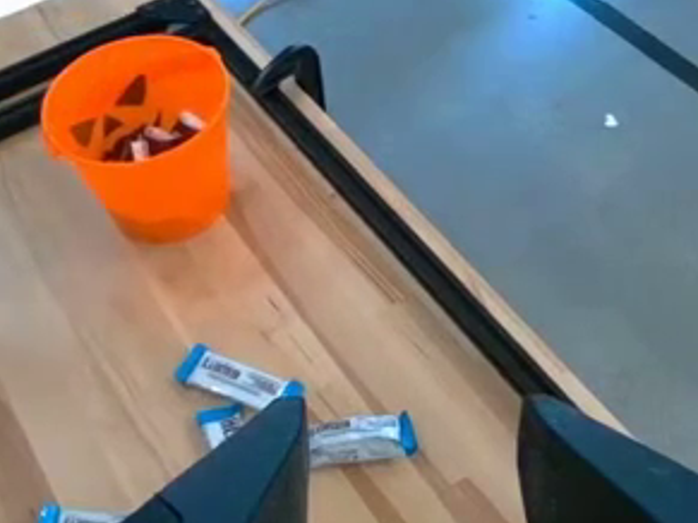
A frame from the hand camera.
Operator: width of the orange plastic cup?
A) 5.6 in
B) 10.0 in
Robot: A) 5.6 in
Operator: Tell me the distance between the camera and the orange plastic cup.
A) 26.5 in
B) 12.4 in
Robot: A) 26.5 in
